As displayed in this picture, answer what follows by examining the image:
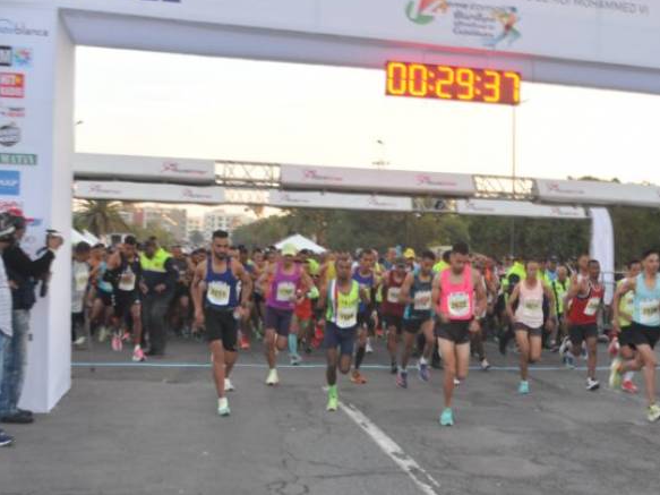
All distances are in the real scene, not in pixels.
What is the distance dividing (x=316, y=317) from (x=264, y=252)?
395 cm

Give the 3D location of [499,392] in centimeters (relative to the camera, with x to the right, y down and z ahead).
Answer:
(224, 191, 1101)

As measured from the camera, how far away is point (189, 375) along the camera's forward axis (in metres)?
11.9

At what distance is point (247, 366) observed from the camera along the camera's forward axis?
13037mm

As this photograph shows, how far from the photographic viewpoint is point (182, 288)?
16.9 meters

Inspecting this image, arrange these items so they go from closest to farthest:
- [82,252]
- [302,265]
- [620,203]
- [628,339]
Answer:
[628,339] → [302,265] → [82,252] → [620,203]

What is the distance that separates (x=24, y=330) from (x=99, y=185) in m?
21.2

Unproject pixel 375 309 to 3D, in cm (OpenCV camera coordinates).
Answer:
(88, 120, 1624)

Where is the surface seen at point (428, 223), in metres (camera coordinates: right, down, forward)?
(8.22, -1.98, 70.01)

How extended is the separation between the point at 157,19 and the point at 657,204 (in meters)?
28.0

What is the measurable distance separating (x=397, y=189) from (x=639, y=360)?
22952 millimetres

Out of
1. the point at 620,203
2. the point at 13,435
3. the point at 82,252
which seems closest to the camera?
the point at 13,435

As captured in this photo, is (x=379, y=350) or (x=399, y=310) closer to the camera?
(x=399, y=310)

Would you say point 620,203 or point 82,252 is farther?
point 620,203

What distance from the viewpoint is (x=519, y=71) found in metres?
10.3

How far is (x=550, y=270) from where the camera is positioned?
56.2 feet

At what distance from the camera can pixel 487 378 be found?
12.3 m

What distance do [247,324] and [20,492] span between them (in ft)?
33.7

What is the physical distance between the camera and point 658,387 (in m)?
11.7

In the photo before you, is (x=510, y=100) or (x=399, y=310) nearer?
(x=510, y=100)

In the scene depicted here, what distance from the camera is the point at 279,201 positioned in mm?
31025

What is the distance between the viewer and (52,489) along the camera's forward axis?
6.13 m

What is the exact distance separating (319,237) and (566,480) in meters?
60.8
